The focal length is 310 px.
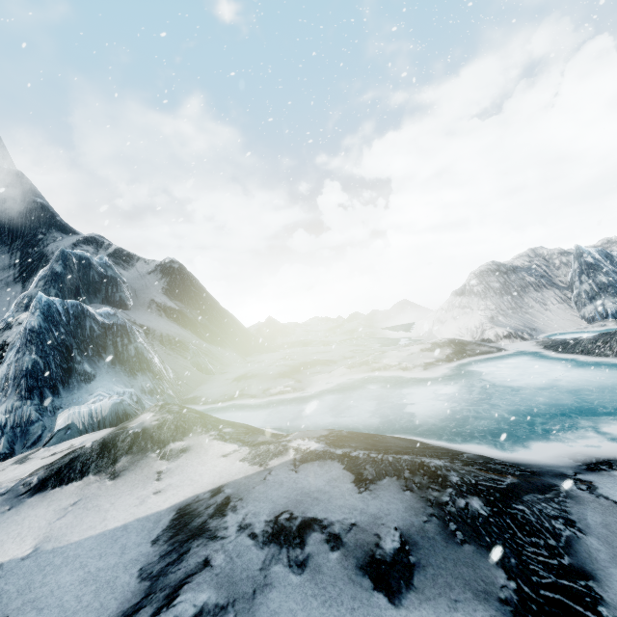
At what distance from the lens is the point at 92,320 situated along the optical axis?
50.1 ft

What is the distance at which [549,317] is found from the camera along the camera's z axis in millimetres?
20016

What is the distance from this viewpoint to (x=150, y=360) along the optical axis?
48.5 ft

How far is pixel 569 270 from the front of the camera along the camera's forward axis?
78.3ft

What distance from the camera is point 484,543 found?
10.4ft

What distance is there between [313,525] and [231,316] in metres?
28.2

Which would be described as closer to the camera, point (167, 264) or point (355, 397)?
point (355, 397)

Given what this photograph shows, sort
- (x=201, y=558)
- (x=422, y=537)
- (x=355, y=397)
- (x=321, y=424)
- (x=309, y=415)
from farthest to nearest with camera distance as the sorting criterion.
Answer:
(x=355, y=397) > (x=309, y=415) > (x=321, y=424) > (x=201, y=558) > (x=422, y=537)

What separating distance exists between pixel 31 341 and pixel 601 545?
17243 mm

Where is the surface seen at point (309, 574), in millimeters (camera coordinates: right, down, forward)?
(15, 2707, 3145)

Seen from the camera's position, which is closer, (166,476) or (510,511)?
(510,511)

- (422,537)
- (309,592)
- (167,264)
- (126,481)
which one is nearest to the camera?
(309,592)

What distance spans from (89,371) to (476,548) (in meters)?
14.6

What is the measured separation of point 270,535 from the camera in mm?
3670

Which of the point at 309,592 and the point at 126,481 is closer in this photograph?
the point at 309,592

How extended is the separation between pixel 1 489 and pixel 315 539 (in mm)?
7110

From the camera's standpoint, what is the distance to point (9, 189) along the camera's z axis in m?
32.2

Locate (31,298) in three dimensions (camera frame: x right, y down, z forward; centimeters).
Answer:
(-1672, -61, 1861)

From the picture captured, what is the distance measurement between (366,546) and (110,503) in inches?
186

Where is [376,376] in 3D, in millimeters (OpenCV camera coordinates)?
(3145, 3145, 14273)

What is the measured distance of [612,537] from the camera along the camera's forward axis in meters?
3.46

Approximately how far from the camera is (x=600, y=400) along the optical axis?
8.23 meters

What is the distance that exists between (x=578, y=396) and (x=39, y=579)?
39.8 feet
